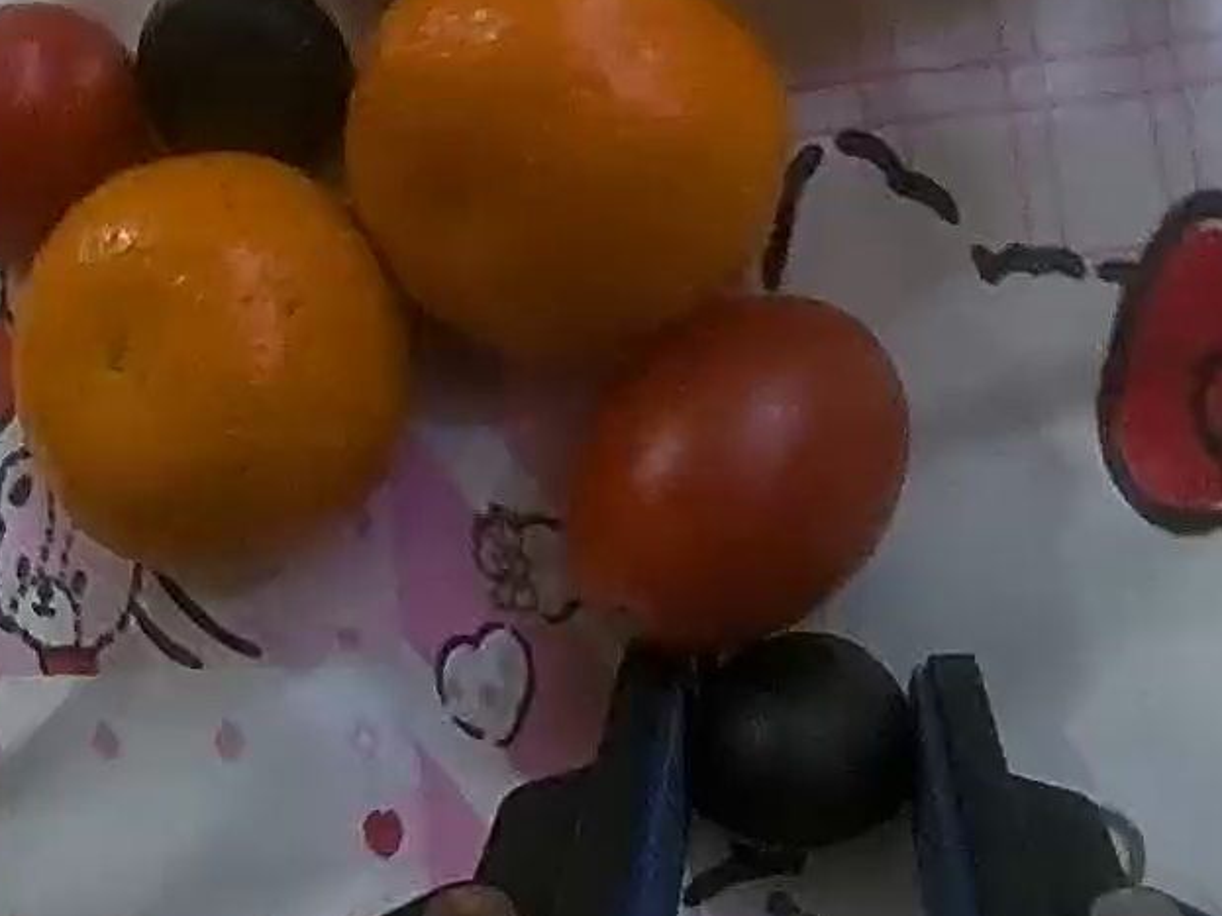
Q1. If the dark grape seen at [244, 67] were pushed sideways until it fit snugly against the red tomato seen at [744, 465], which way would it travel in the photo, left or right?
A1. Right

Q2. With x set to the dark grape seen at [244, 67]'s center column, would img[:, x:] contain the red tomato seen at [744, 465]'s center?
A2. Yes

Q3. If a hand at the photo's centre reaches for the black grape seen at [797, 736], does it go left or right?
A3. Right

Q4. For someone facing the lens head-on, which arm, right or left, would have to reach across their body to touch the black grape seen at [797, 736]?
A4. Right

